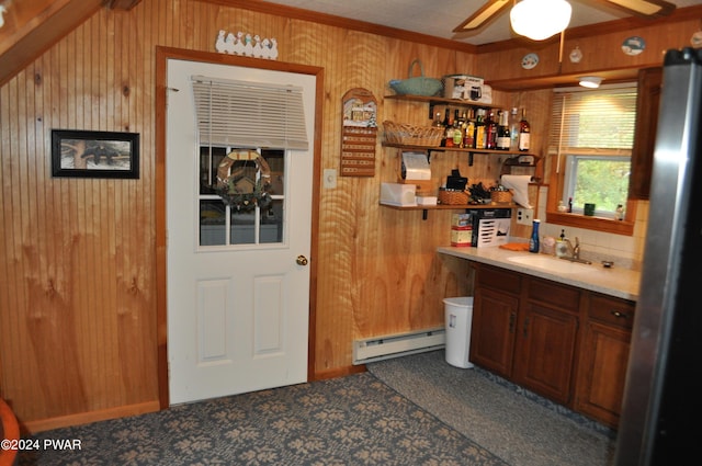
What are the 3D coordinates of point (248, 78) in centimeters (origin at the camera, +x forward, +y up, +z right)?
(325, 96, -63)

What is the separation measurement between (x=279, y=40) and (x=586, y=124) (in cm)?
226

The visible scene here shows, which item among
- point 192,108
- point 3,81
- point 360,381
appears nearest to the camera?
point 3,81

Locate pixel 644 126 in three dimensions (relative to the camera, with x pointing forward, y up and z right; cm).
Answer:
(300, 61, 167)

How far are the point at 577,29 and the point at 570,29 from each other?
46mm

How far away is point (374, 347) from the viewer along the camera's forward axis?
396 centimetres

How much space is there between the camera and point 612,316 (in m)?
3.03

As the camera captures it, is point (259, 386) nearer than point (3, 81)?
No

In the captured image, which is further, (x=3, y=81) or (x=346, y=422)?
(x=346, y=422)

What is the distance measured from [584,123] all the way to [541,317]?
4.87 ft

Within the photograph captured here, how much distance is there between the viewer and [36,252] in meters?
2.85

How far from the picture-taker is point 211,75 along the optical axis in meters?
3.14

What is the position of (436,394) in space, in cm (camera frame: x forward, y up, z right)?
(357, -110, 58)

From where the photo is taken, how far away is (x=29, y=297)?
286 cm

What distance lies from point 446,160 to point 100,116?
2.48 m

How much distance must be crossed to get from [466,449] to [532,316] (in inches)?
39.9

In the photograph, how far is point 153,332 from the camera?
10.4 feet

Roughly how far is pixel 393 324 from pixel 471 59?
216 cm

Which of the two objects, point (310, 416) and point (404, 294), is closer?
point (310, 416)

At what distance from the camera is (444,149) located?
12.6ft

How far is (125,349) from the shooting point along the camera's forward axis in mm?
3123

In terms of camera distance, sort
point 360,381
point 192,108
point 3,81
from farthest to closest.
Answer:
point 360,381, point 192,108, point 3,81

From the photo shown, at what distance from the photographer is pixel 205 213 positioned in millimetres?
3250
